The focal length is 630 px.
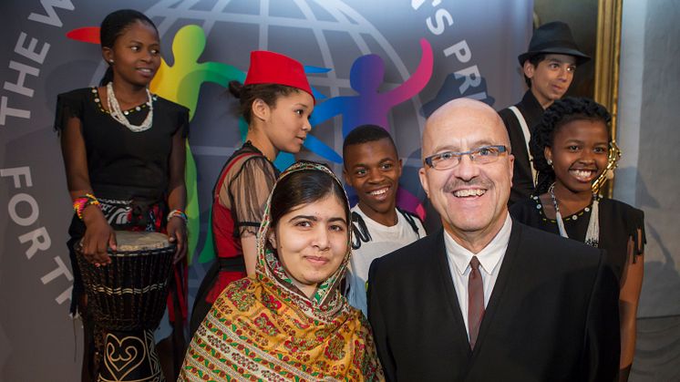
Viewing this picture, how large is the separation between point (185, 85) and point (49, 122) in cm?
86

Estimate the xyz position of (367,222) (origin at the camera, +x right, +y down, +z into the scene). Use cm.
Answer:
(14, 16, 320)

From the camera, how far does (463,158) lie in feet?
6.03

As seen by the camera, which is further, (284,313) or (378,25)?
(378,25)

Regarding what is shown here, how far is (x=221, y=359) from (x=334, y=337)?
371 mm

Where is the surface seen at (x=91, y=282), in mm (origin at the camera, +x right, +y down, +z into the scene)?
(-1181, 433, 3006)

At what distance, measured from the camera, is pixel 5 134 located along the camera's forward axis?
386 cm

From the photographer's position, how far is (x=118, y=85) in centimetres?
330

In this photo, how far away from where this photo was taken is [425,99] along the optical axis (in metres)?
4.46

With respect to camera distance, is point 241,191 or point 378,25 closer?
point 241,191

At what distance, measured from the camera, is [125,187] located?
337 cm

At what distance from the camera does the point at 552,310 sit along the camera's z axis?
68.1 inches

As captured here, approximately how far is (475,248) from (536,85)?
7.06 feet

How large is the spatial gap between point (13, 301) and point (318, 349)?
273 cm

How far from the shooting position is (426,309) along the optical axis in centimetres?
182

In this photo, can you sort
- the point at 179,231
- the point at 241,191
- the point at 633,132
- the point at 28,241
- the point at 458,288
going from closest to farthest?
the point at 458,288 < the point at 241,191 < the point at 179,231 < the point at 28,241 < the point at 633,132

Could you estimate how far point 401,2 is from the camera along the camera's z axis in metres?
4.38

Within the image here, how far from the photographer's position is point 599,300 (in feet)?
5.68

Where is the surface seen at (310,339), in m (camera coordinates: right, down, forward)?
(-0.10, 0.48, 2.04)

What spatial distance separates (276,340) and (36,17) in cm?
290

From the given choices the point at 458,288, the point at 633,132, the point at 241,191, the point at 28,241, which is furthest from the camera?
the point at 633,132

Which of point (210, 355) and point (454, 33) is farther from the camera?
point (454, 33)

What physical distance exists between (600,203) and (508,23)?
7.33 feet
